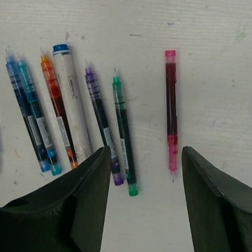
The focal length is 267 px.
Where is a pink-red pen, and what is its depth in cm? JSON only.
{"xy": [172, 111], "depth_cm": 24.1}
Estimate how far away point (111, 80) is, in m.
0.245
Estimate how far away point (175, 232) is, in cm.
26.6
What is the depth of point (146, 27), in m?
0.234
